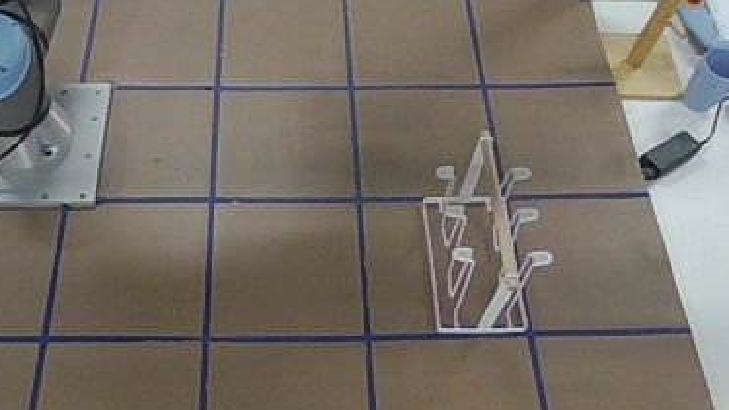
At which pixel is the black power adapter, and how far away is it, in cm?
(685, 145), 130.0 cm
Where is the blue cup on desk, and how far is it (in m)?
(720, 69), 1.309 m
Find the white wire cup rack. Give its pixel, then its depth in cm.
(478, 272), 110.9 cm
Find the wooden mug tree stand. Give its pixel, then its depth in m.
(648, 69), 1.396 m
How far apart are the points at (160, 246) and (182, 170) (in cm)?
14.6
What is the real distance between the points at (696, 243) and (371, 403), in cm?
65.5
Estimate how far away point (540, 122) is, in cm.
125.8
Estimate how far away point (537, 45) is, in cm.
134.6
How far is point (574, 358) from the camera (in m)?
1.041
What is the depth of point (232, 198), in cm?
118.3
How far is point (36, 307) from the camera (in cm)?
108.9
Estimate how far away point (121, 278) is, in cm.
111.4
